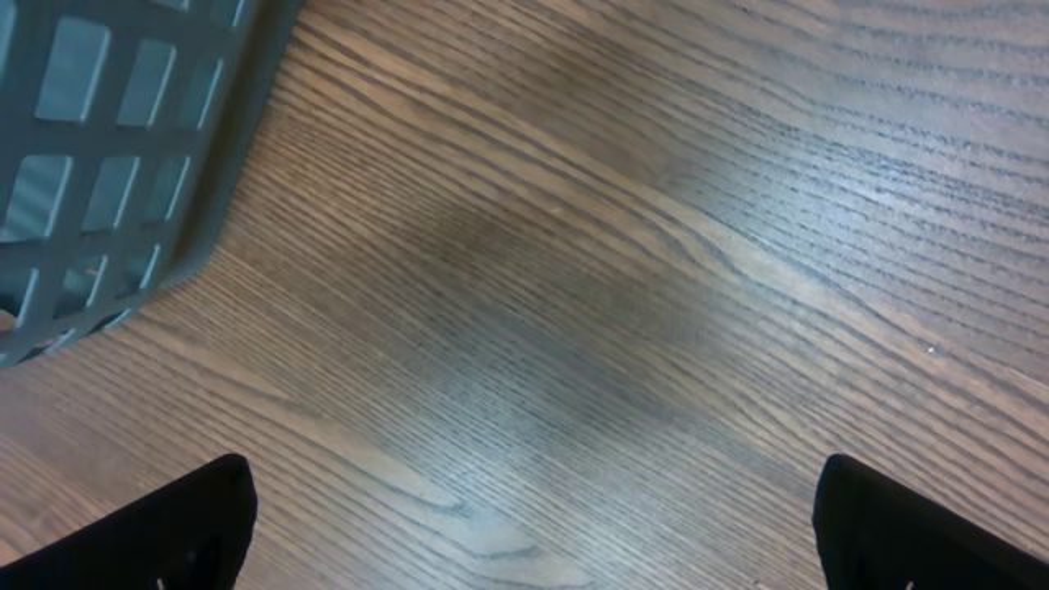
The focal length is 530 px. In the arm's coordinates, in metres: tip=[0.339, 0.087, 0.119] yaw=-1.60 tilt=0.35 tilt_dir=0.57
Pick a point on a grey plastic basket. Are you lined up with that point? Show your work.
Grey plastic basket: at (136, 76)
Where the gripper would land: (587, 327)
Error right in the picture ≈ -0.132 m
Error up in the picture ≈ 0.087 m
Picture right, in the arm's axes = (cos(yaw), sin(yaw)) = (cos(-1.60), sin(-1.60)) = (-0.029, -1.000)
Picture up, in the arm's axes = (-sin(yaw), cos(yaw)) = (1.000, -0.029)
Move = error right × picture right + error up × picture up = -0.132 × (-0.029, -1.000) + 0.087 × (1.000, -0.029) = (0.091, 0.129) m
Goal = tip + move = (0.339, 0.087) + (0.091, 0.129) = (0.430, 0.216) m
Length of the move = √(0.091² + 0.129²) = 0.158 m
Lined up (within 0.02 m)? 0.158 ≥ 0.02, so no
